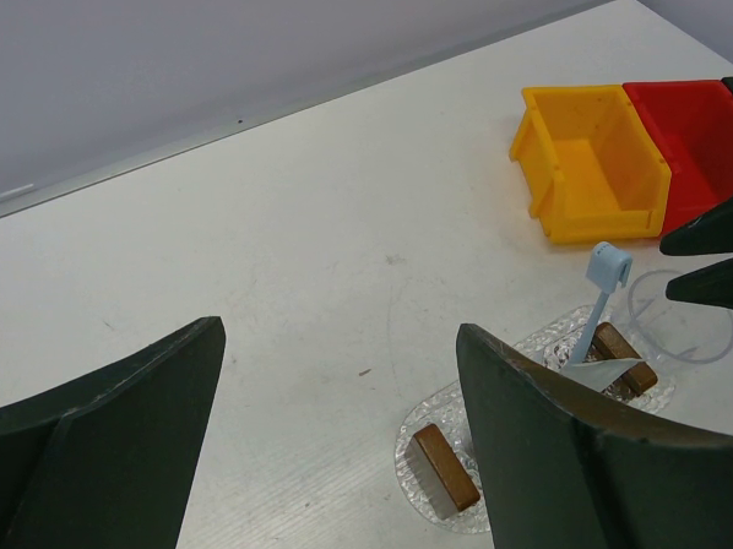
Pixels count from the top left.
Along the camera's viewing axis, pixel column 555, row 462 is 7 centimetres out.
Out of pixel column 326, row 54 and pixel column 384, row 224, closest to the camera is pixel column 384, row 224.
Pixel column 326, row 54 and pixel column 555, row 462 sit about 66 centimetres from each other.
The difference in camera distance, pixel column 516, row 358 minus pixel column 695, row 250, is -17 centimetres.
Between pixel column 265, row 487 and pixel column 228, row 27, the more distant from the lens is pixel column 228, row 27.
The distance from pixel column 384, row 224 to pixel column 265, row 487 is 29 centimetres.
